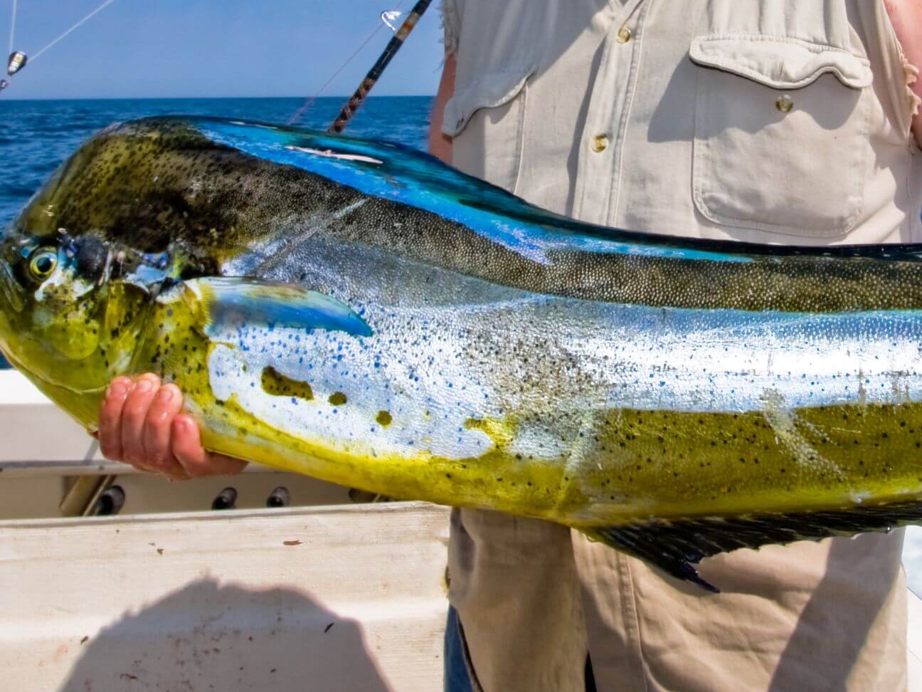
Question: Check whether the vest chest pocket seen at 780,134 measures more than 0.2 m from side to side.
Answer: No.

